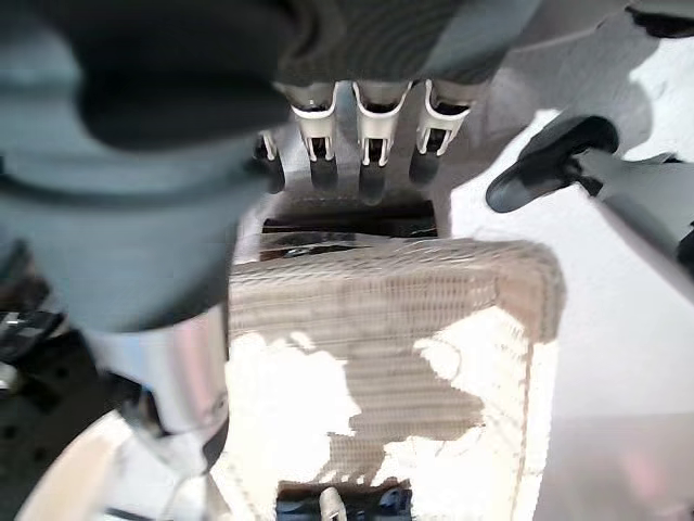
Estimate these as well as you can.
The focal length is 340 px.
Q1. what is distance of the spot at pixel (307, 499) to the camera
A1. approximately 0.439 m

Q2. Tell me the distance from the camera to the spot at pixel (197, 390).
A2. approximately 0.080 m

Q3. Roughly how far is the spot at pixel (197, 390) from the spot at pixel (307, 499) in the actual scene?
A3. approximately 0.442 m

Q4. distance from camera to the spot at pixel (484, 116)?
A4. approximately 0.556 m

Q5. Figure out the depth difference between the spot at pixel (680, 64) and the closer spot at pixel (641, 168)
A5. approximately 0.136 m

